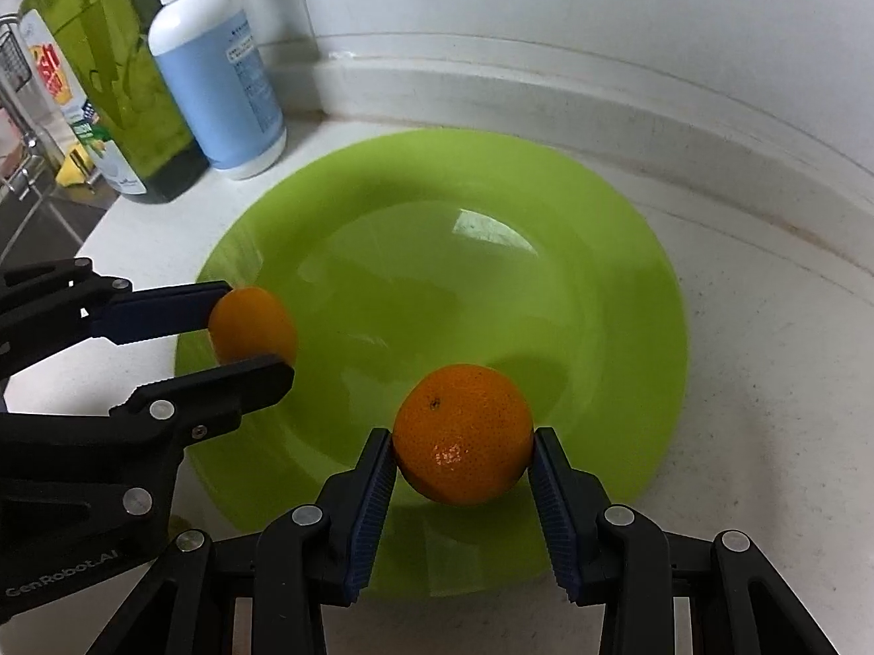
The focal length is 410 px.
Sweeping across the image from its right edge, which of the white-and-blue pump bottle at pixel (215, 80) or the dimpled orange at pixel (463, 433) would the gripper draw level with first?

the dimpled orange

Which direction, left or right as seen in the image, should the white-and-blue pump bottle at pixel (215, 80) be nudged to get it closer to the dimpled orange at pixel (463, 433)?

right

